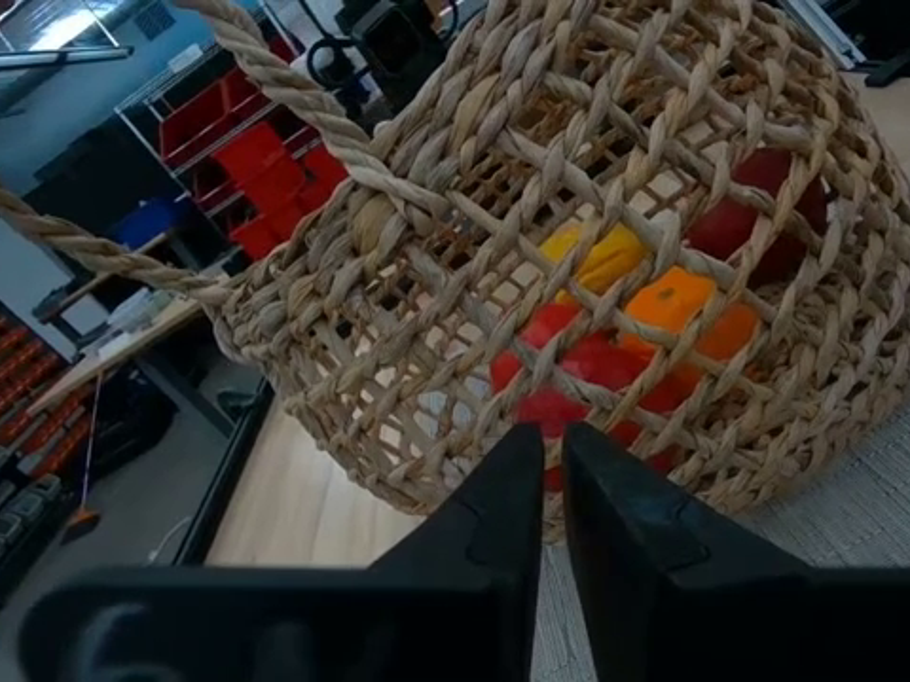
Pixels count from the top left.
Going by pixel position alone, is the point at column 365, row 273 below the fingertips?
No.
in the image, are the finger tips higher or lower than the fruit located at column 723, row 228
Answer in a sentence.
In the image, the finger tips appear lower than the fruit located at column 723, row 228.
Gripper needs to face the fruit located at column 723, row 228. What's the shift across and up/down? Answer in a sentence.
For the TCP to aim directly at the fruit located at column 723, row 228, the required in-plane correction is 61 mm right and 23 mm up.
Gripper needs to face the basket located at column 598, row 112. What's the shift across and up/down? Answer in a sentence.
For the TCP to aim directly at the basket located at column 598, row 112, the required in-plane correction is 17 mm right and 59 mm up.
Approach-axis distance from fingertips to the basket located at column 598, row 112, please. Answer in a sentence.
Projected onto the approach axis, the distance from the fingertips to the basket located at column 598, row 112 comes to 99 mm.
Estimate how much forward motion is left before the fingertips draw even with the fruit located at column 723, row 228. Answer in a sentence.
The approach-axis offset between the TCP and the fruit located at column 723, row 228 is 108 mm.
